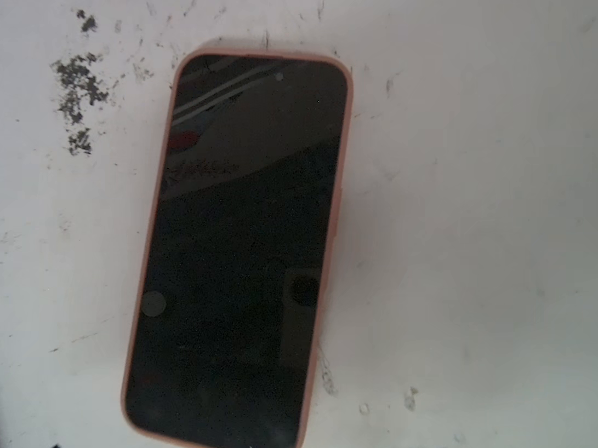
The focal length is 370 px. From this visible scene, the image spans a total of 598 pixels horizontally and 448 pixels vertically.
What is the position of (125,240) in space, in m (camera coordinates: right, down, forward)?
(-0.078, 0.007, 0.156)

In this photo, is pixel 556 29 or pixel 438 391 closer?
pixel 438 391

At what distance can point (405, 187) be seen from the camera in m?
0.159

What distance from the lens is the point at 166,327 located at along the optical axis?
13.9 cm

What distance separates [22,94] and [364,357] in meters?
0.194

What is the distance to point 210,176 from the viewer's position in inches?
5.88

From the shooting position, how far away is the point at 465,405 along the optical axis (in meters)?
0.143

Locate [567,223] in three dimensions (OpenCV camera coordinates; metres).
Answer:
(0.099, 0.001, 0.155)

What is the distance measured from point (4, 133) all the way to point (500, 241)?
0.224m

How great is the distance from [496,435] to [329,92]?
0.447 ft

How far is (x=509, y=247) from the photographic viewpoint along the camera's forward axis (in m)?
0.154

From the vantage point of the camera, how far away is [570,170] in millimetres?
159

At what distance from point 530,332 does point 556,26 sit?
11.4cm

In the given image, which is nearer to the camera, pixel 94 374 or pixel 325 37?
pixel 94 374

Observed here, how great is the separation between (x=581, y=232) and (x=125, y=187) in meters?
0.184

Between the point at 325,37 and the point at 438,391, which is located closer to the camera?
the point at 438,391

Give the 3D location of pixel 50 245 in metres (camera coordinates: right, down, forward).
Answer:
(-0.114, 0.009, 0.155)

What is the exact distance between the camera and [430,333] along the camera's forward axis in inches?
5.83

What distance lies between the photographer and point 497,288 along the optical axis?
0.495ft

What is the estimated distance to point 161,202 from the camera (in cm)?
14.8
